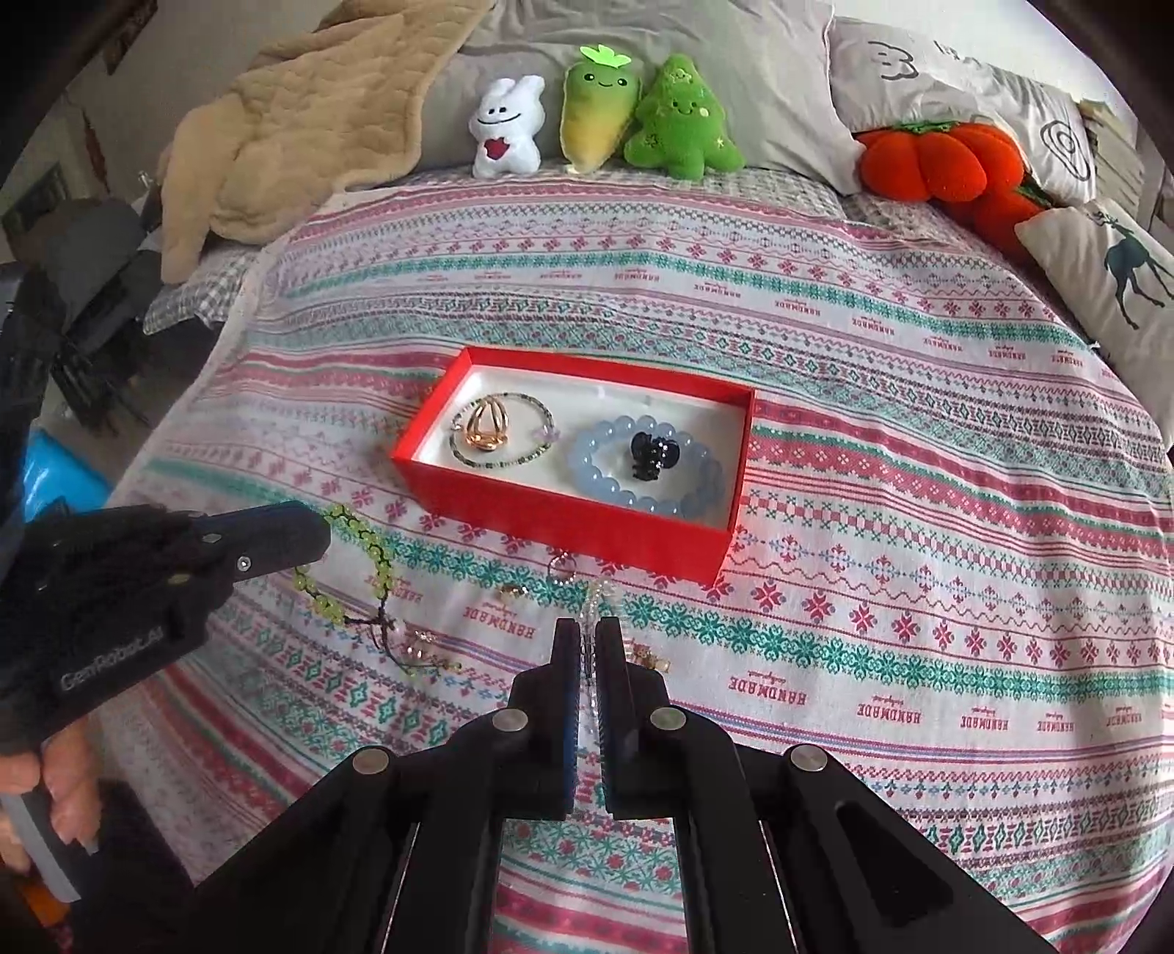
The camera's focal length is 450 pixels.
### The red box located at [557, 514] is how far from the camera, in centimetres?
Approximately 21.7 cm.

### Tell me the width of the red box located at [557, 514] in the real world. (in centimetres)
About 11.0 cm across.

